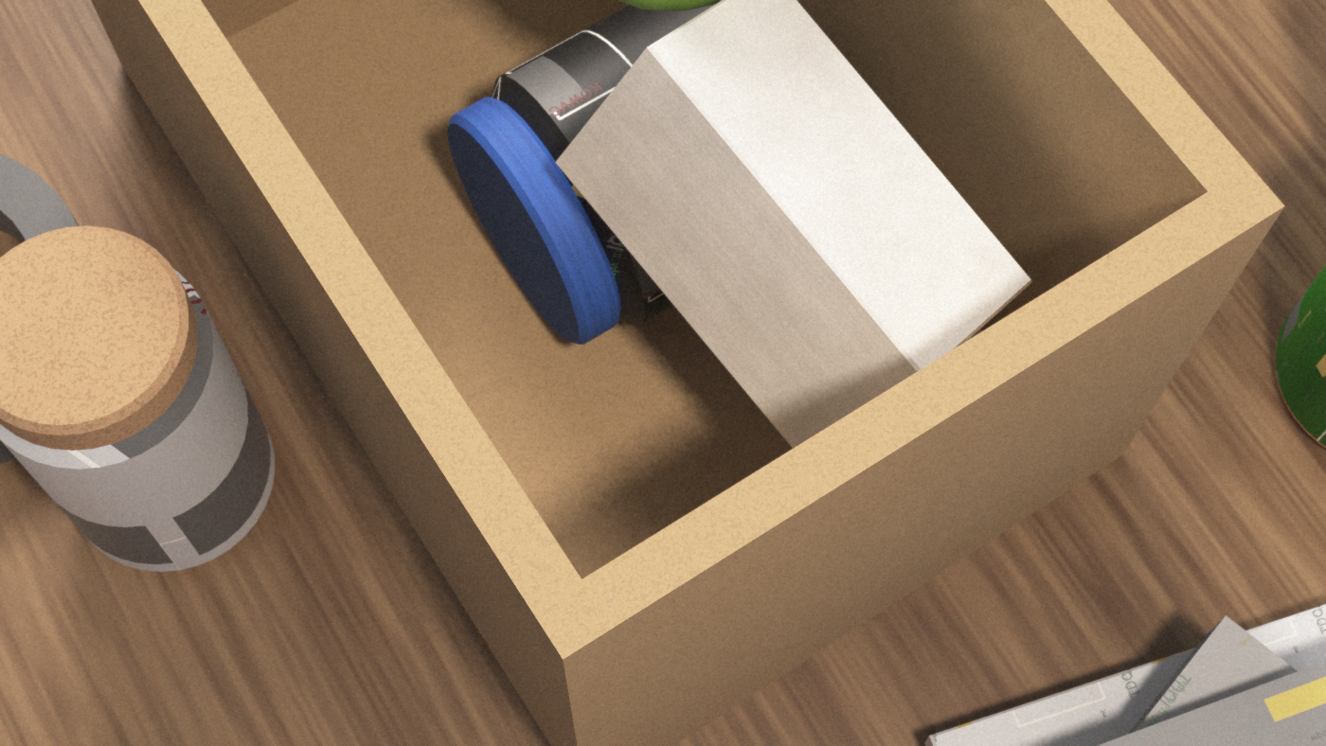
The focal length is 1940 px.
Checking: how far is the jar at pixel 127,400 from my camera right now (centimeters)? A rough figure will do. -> About 49 cm
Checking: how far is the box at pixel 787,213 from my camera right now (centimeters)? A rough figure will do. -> About 48 cm
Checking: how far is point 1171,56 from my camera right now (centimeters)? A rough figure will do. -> About 67 cm
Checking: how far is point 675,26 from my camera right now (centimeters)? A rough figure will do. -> About 57 cm
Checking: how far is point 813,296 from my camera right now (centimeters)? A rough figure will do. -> About 49 cm
